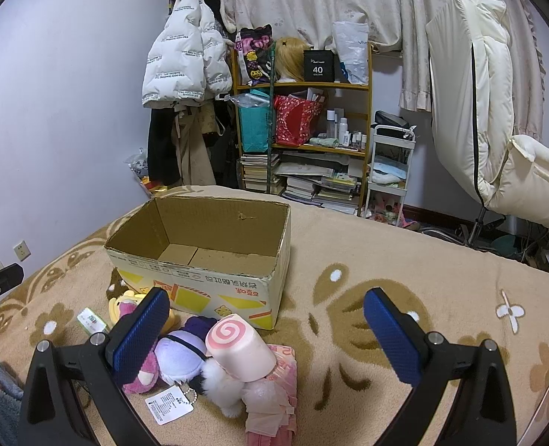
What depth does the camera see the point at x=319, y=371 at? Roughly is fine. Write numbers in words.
Twenty-three centimetres
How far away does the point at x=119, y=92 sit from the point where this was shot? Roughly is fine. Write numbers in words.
Ninety-five centimetres
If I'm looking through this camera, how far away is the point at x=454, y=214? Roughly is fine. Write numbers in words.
One hundred thirteen centimetres
